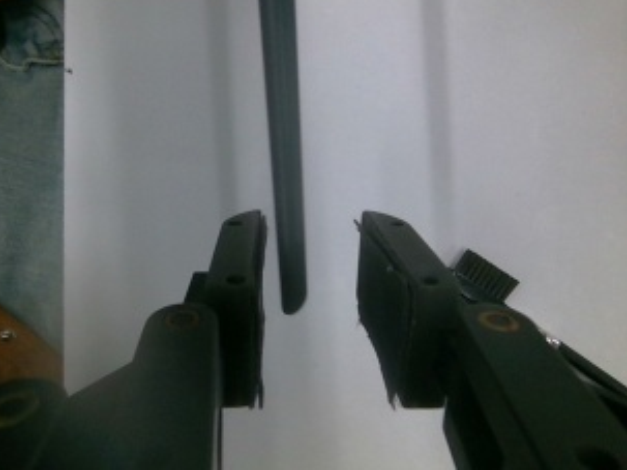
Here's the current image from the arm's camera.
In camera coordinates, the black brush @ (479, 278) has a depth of 6.7 inches.
